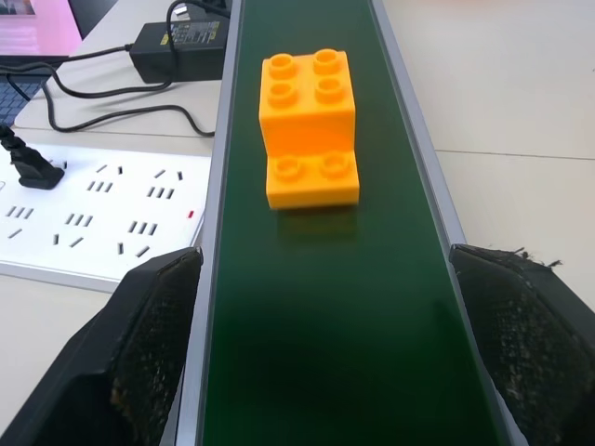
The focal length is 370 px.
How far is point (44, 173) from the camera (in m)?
0.22
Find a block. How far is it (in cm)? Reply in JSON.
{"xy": [310, 127], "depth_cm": 12.7}
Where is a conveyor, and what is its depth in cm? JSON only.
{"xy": [353, 296], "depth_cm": 11.5}
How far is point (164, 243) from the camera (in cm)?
19.6
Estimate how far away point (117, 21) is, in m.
0.41
